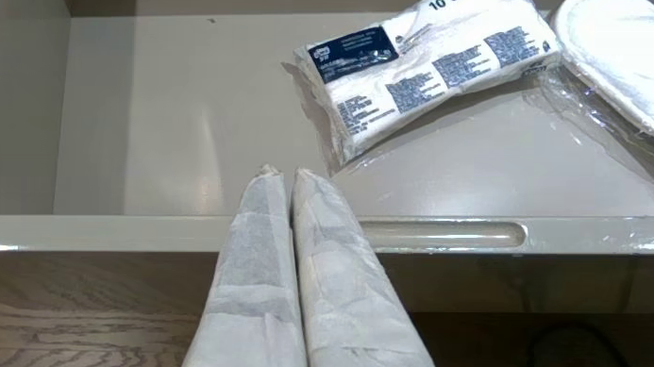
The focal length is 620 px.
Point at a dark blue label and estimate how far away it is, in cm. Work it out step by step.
Pixel: (347, 55)
Endpoints: (316, 66), (389, 40)
Apparent span = √((389 - 316)² + (66 - 40)²) = 77 px
Physical span ≈ 6.8 cm
Distance from the camera = focal length · physical span / apparent span = 620 · 6.8 / 77 = 54.8 cm
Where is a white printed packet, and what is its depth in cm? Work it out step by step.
Pixel: (473, 41)
Endpoints: (322, 106), (534, 5)
Apparent span = √((534 - 322)² + (106 - 5)²) = 235 px
Physical span ≈ 19.5 cm
Distance from the camera = focal length · physical span / apparent span = 620 · 19.5 / 235 = 51.4 cm
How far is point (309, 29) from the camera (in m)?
0.570
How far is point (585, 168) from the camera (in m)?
0.523
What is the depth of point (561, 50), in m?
0.524
